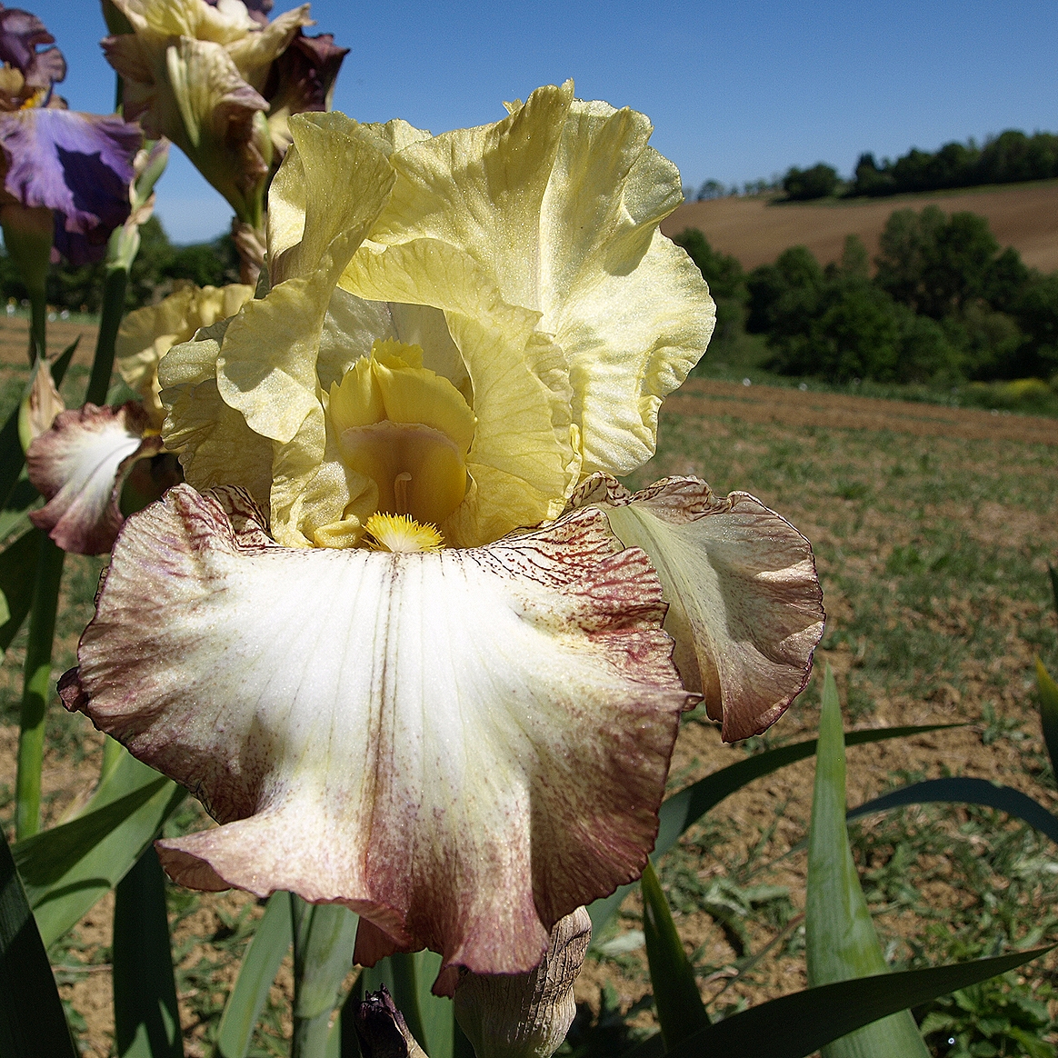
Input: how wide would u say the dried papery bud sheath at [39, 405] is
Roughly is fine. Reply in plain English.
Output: About 13 millimeters, judging by the image.
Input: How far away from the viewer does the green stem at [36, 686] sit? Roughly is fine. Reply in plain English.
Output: About 319 millimeters.
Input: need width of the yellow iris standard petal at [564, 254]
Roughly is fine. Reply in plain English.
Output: Something like 59 millimeters.
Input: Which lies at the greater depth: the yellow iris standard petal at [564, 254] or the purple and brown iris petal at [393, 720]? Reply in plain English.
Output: The yellow iris standard petal is more distant.
